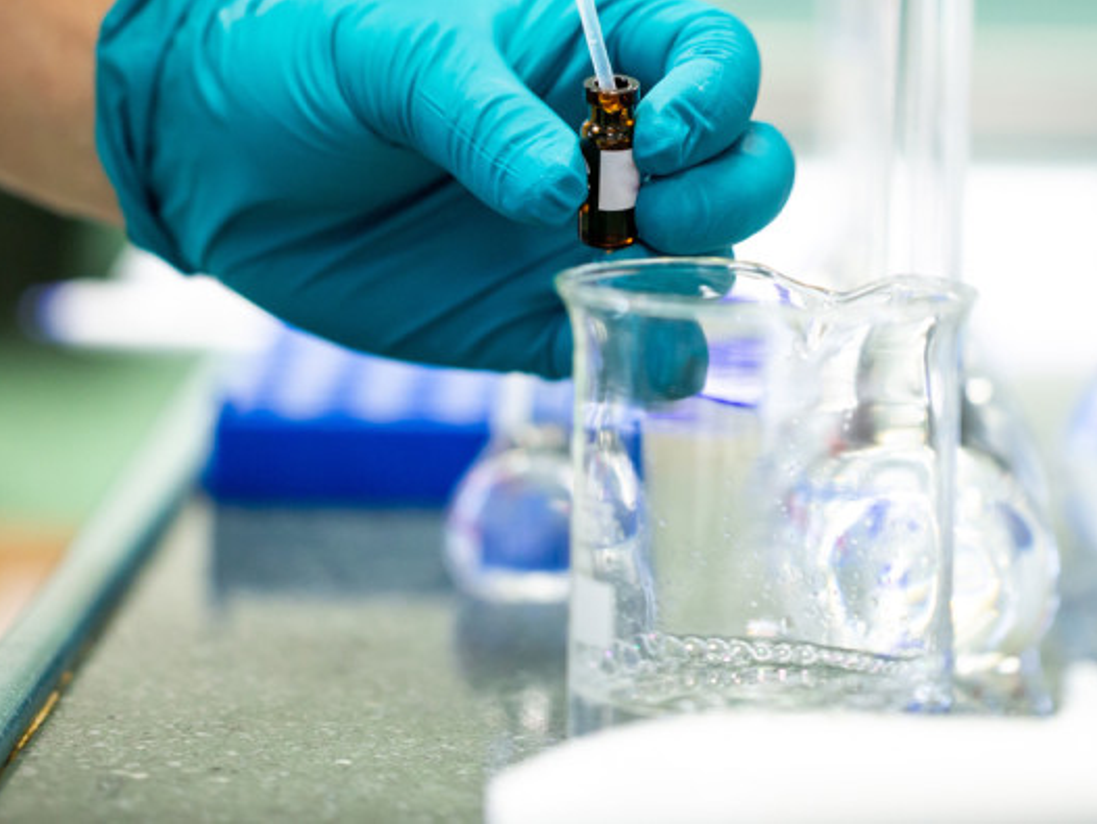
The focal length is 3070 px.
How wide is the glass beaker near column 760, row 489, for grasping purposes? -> 7.5 centimeters
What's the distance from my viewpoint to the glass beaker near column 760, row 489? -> 52.2 centimeters
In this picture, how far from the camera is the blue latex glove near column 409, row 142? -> 60.8 centimeters
